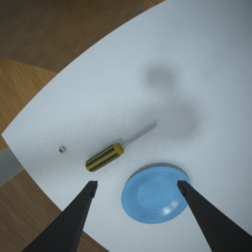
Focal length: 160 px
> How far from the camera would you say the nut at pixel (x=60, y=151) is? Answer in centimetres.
29.6 cm
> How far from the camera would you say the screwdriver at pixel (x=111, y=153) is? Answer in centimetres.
27.5 cm
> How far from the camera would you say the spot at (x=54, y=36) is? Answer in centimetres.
62.4 cm
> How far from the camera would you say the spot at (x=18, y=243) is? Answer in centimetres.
36.1 cm
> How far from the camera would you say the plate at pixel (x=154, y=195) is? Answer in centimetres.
31.0 cm
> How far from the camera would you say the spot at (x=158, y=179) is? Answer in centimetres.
30.3 cm
